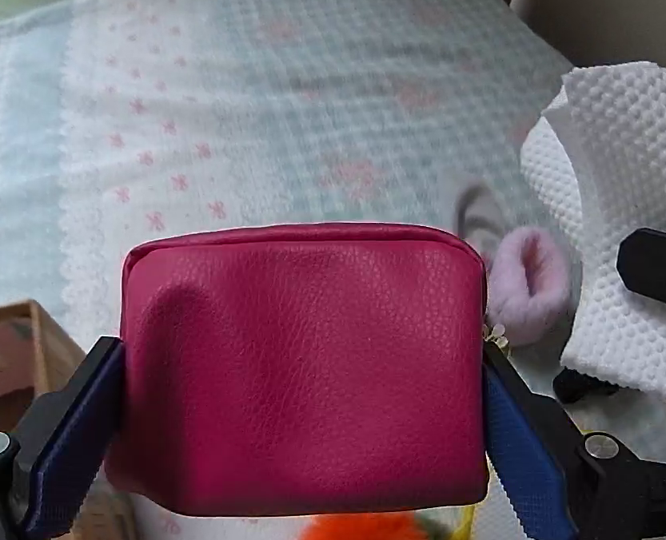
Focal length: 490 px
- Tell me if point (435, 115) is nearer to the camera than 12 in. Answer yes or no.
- no
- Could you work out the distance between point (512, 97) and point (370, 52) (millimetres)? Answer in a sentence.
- The distance of point (512, 97) from point (370, 52) is about 149 mm.
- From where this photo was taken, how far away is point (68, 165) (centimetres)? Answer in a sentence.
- From the lens, point (68, 165) is about 36.6 cm away.
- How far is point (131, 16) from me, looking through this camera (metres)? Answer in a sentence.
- Looking through the camera, point (131, 16) is about 0.464 m away.
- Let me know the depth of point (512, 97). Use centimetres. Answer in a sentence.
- Point (512, 97) is at a depth of 44.1 cm.
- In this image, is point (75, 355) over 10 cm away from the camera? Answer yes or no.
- yes
